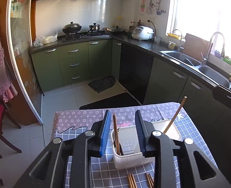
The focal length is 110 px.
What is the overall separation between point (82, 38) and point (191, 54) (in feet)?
4.88

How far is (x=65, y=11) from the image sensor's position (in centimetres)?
128.7

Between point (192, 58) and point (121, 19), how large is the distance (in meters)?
1.62

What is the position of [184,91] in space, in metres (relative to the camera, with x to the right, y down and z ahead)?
(0.572, -0.017, 0.751)

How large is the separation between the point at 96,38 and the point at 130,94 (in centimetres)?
99.6

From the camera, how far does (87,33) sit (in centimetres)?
159.1

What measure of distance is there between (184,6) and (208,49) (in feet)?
2.52

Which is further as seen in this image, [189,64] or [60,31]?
[60,31]

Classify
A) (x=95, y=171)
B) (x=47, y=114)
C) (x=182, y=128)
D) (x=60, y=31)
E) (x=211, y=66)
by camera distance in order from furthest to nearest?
(x=60, y=31) → (x=47, y=114) → (x=211, y=66) → (x=182, y=128) → (x=95, y=171)

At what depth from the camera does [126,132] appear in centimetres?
21.7

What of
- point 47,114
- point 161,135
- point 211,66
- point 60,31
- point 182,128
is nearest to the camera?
point 161,135

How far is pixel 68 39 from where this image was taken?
4.339ft

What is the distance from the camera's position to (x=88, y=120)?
41.0cm

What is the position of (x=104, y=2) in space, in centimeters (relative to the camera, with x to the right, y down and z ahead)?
(-25.7, -175.7, 149.4)

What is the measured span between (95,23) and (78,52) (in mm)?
619

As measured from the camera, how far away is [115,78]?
190.7 centimetres

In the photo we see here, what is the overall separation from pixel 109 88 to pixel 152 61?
94.0 centimetres

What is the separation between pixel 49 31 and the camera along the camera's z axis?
137.2 centimetres

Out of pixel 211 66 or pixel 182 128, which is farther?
pixel 211 66

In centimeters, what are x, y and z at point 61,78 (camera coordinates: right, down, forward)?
(-85.4, -23.4, 152.6)

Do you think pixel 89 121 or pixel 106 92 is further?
pixel 106 92

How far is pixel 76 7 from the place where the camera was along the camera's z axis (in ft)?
4.37

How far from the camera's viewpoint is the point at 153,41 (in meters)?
1.41
